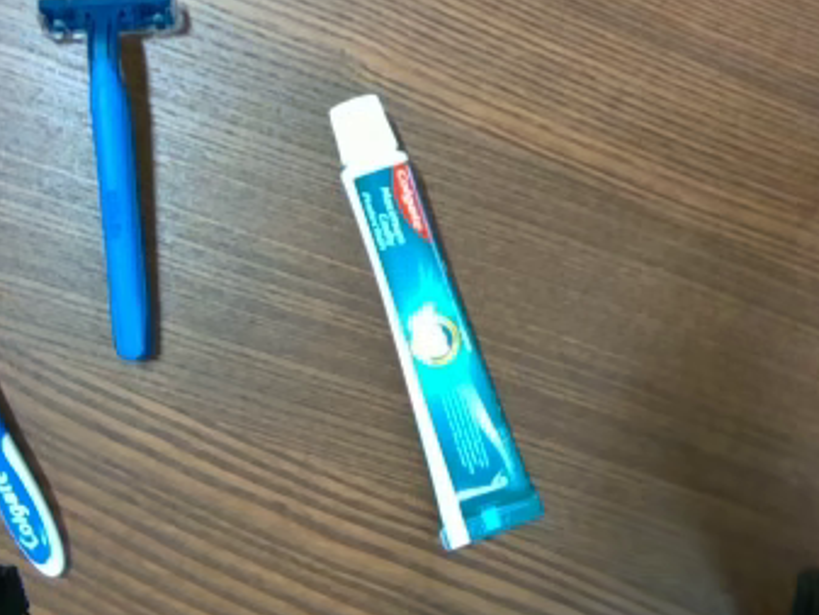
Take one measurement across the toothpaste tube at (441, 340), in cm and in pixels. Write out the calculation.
Actual size ≈ 14.3 cm
Endpoints: (374, 95), (494, 534)
Size in pixels = √((494 - 374)² + (534 - 95)²) = 455 px
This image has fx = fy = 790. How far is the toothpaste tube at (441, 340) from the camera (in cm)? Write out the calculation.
Distance = focal length × actual size / size in pixels = 790 × 14.3 / 455 = 24.8 cm
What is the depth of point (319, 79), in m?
0.251
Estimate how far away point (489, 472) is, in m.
0.252
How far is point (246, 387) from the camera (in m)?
0.256
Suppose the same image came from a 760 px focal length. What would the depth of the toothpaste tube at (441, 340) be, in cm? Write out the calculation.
Distance = focal length × actual size / size in pixels = 760 × 14.3 / 455 = 23.9 cm
